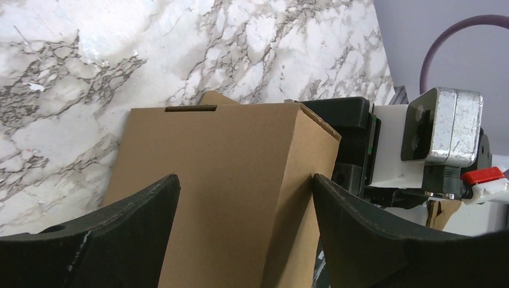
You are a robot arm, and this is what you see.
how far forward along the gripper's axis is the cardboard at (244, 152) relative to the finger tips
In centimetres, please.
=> I'd say 0.7 centimetres.
